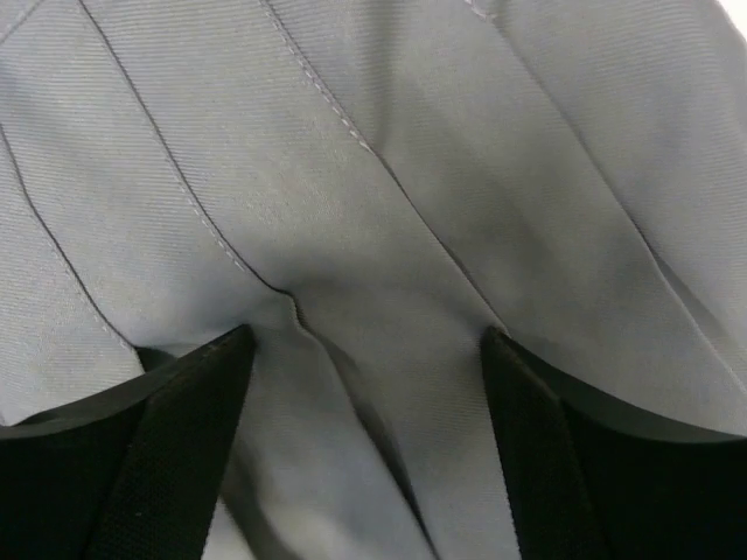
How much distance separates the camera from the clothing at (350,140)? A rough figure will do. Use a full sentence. From where the picture was taken, the clothing at (350,140) is about 131 mm away.
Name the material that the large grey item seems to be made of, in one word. Fabric
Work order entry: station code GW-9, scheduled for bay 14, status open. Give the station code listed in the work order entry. GW-9
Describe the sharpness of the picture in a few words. Slightly soft and blurry
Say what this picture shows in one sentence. Two black gripper fingers reach in from the bottom edge over a piece of grey fabric with several long seams or pleats running diagonally across it.
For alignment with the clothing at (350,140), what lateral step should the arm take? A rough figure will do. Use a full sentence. Relative to the jaws, the side-to-side position of the clothing at (350,140) is 4 mm to the left.
